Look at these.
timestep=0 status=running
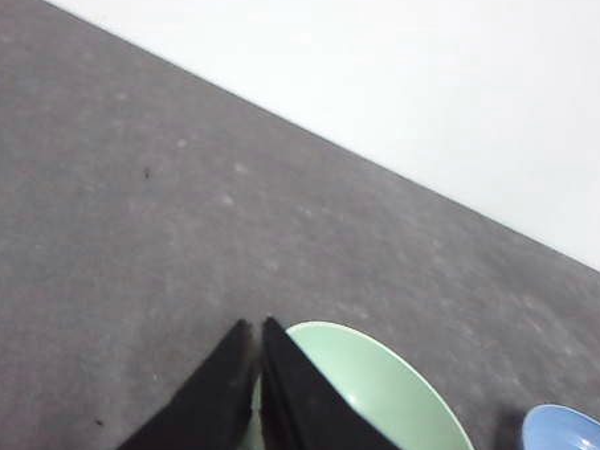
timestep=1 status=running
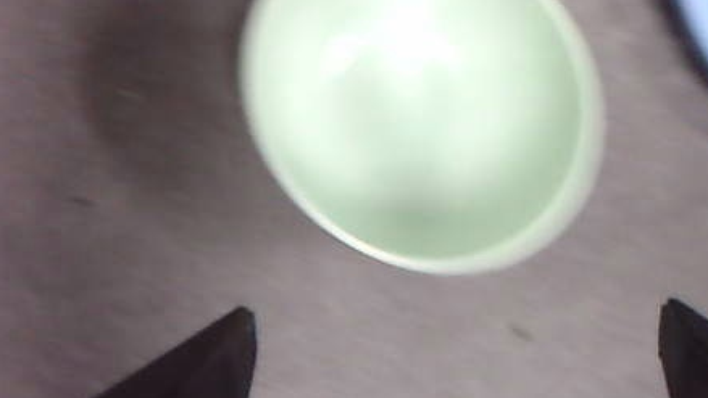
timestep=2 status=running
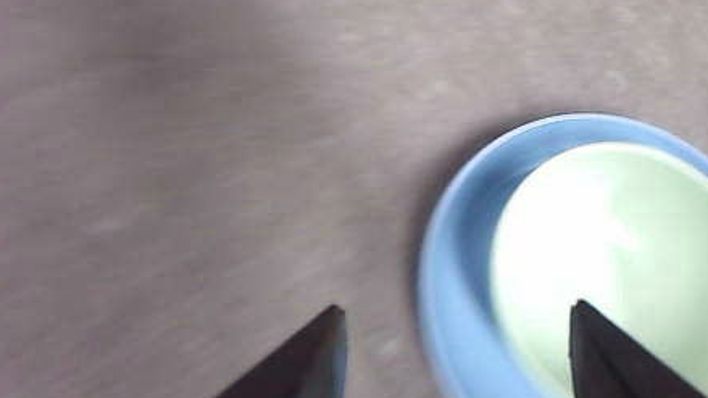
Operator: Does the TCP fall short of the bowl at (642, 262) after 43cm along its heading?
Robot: No.
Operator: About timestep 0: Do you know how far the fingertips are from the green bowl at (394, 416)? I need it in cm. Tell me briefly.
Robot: The Euclidean distance from the gripper fingertips to the green bowl at (394, 416) is 27.6cm.
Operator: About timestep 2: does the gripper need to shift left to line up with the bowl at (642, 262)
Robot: No.
